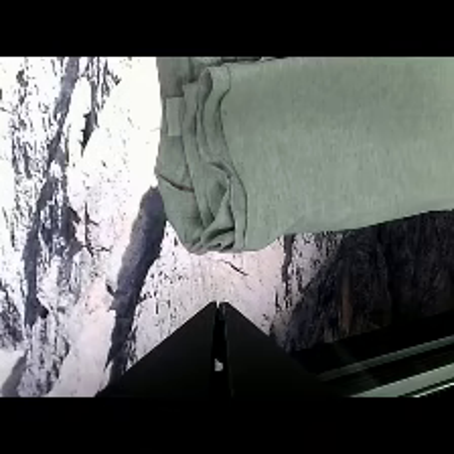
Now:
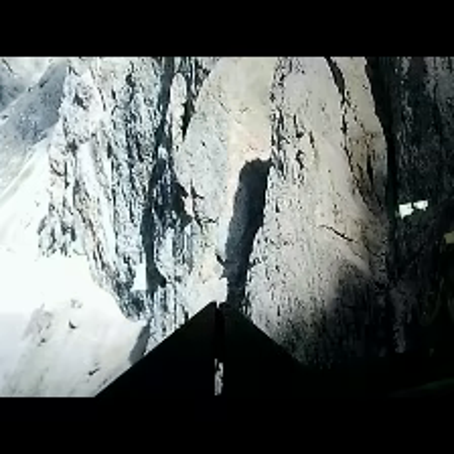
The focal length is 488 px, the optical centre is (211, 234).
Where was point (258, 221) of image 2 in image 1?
[155, 252]
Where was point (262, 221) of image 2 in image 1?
[158, 254]
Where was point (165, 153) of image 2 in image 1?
[58, 170]
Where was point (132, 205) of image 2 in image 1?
[15, 227]
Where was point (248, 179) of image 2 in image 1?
[150, 206]
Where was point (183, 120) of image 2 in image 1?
[83, 134]
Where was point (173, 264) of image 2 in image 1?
[57, 294]
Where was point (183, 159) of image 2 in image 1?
[78, 179]
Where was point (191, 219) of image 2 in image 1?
[82, 247]
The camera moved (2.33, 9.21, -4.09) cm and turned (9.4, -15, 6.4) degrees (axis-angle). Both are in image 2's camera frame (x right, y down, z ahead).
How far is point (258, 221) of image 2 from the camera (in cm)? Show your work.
Same point in image 1: (155, 252)
Lens distortion: small
Without the rotation = (155, 252) rotated by (-9.4, 15, -6.4) degrees = (291, 333)
Disparity in y = 333 − 221 = 112 px
Pixels from centre = 333 − 234 = 99 px
Depth = (focal length × move down − pixels from centre × move ahead) ÷ disparity = (488 × 9.21 − 99 × (-4.09)) ÷ 112 = (4494.48 − (-404.91)) ÷ 112 = 4899.39 ÷ 112 = 43.7 cm
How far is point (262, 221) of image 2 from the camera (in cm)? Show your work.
Same point in image 1: (158, 254)
Lens distortion: small
Without the rotation = (158, 254) rotated by (-9.4, 15, -6.4) degrees = (294, 335)
Disparity in y = 335 − 221 = 114 px
Pixels from centre = 335 − 234 = 101 px
Depth = (focal length × move down − pixels from centre × move ahead) ÷ disparity = (488 × 9.21 − 101 × (-4.09)) ÷ 114 = (4494.48 − (-413.09)) ÷ 114 = 4907.57 ÷ 114 = 43.0 cm
